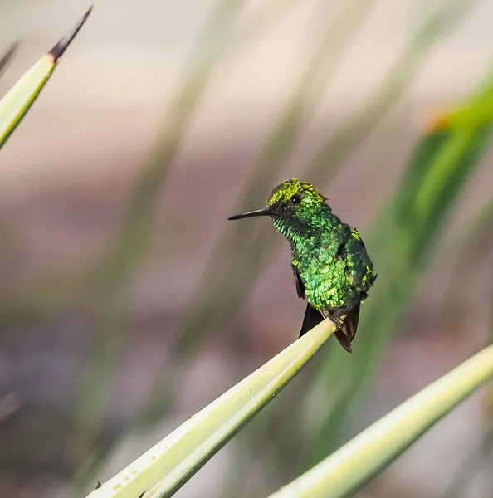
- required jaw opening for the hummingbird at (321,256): 2.8 cm
